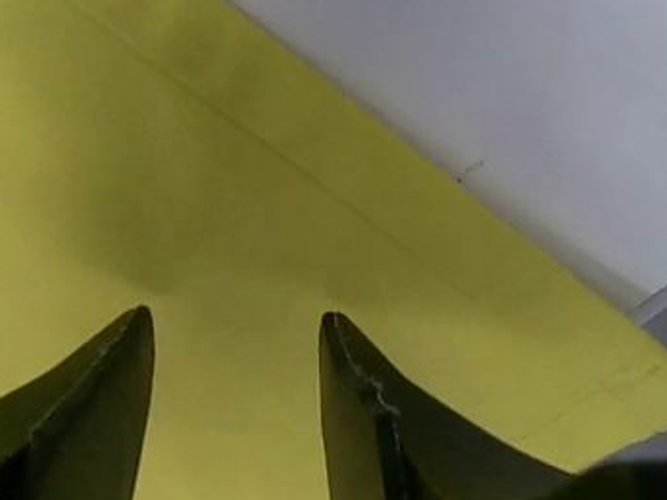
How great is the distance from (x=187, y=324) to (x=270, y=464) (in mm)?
56

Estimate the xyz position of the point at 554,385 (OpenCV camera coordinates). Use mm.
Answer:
(52, 32, 185)

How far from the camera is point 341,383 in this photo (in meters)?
0.109

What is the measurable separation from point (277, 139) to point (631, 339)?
94 millimetres

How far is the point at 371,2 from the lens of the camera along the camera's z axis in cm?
12.6

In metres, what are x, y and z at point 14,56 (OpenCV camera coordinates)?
(-0.057, -0.034, 0.129)

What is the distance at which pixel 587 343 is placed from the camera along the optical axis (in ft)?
0.578

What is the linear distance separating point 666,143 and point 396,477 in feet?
0.324

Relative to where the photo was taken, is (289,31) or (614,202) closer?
(289,31)

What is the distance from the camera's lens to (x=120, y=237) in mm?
155

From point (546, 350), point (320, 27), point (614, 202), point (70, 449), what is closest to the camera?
point (70, 449)

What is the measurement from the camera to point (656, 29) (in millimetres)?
130

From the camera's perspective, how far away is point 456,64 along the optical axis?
0.133m

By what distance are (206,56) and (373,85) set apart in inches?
1.18

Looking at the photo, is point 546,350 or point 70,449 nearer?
point 70,449

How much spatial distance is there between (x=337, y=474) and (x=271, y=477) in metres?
0.107

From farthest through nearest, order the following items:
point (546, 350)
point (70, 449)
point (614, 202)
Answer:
point (546, 350)
point (614, 202)
point (70, 449)

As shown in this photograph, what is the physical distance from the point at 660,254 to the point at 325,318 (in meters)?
0.073

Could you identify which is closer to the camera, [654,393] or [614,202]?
[614,202]

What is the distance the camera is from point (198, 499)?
214mm

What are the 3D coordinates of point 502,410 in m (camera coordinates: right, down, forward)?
(0.041, 0.040, 0.191)

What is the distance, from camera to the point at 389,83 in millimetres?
135

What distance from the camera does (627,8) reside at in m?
0.128
